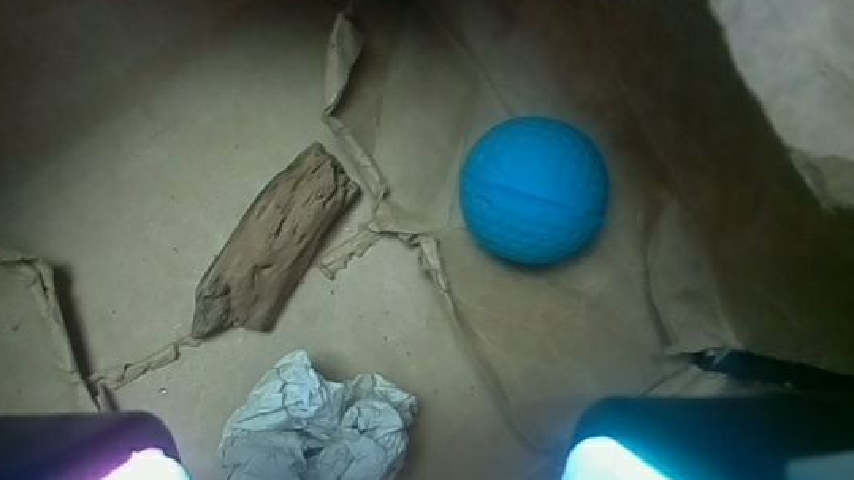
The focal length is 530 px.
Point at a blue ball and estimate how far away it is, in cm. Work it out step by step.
Pixel: (533, 176)
Edge pixels: (460, 190), (607, 190)
Size in the image = 607 - 460 = 147 px
Physical size ≈ 3.9 cm
Depth = focal length × physical size / size in the image = 530 × 3.9 / 147 = 14.1 cm
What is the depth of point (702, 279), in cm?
14.0
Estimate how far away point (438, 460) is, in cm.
15.5
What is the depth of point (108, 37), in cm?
15.3
